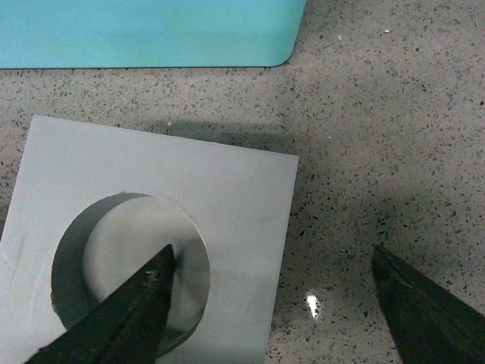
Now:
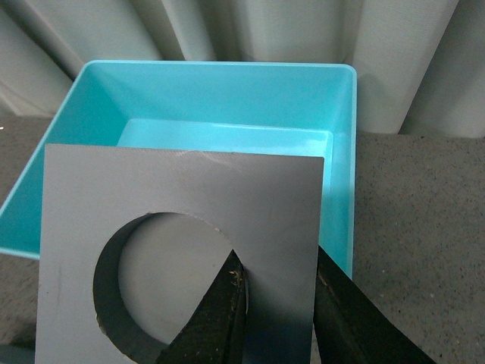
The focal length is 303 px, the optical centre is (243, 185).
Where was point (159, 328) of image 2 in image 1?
moved
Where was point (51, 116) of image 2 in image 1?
out of view
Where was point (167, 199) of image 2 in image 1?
moved
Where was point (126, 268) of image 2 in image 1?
moved
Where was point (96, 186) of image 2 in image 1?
moved
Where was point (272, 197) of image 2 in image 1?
moved
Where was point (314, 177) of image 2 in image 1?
moved
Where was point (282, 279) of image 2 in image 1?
moved
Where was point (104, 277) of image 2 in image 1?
on the gripper
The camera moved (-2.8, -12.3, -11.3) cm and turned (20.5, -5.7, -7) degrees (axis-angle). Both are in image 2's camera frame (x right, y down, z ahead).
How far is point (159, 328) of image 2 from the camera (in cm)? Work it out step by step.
In image 1: it moved, so can't triangulate
Depth by eye ≈ 10.1 cm
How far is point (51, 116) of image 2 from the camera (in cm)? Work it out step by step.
In image 1: out of view, so can't triangulate
Depth by eye ≈ 47.3 cm
